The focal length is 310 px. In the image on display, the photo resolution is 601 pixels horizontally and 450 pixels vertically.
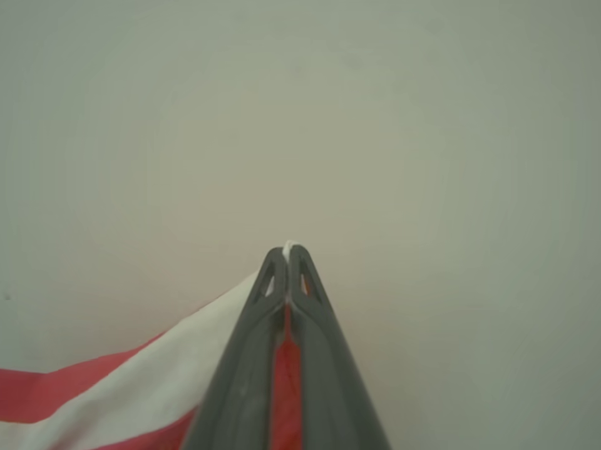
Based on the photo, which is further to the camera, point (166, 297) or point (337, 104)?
point (166, 297)

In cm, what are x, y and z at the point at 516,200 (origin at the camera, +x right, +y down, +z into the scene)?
(15.0, -1.7, 21.4)

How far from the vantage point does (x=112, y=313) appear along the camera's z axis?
27.4 cm

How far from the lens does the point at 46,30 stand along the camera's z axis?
24.6 cm

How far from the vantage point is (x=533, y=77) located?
20.4cm

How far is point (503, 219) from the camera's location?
0.22 m

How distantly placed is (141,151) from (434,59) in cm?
22.5

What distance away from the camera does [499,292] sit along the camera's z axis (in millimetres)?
223

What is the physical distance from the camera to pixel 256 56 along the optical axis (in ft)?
0.76

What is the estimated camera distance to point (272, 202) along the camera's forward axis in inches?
9.39

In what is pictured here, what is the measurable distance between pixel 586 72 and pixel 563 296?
0.15 meters

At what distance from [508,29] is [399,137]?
92 mm

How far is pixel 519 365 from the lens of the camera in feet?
0.75

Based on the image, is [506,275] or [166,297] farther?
[166,297]

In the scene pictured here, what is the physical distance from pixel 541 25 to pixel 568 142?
0.08 metres

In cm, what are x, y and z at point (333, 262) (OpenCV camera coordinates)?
(2.5, 2.9, 23.8)

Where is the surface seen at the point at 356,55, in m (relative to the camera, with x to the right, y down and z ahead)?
(0.038, -0.116, 0.220)

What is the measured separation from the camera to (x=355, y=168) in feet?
0.74

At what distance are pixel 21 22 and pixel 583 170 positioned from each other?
1.432ft

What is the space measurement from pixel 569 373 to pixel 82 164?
425 mm

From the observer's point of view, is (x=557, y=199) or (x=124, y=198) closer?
(x=557, y=199)
